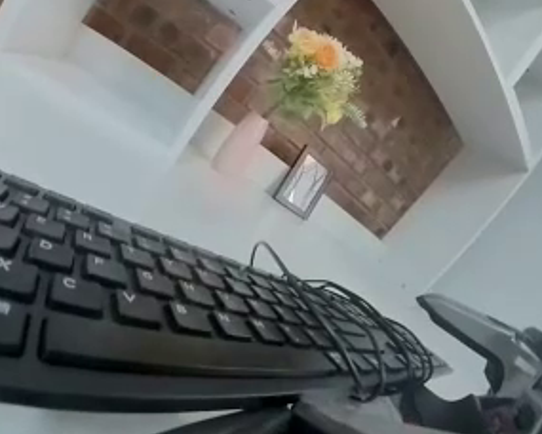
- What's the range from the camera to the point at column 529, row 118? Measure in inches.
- 25.2 in
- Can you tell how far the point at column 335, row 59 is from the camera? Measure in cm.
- 38.3 cm
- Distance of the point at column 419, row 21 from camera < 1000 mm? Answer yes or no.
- yes
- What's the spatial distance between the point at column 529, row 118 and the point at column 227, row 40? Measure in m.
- 0.832 m
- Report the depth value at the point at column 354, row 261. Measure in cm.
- 71.2 cm
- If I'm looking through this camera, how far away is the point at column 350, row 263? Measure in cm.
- 65.2 cm
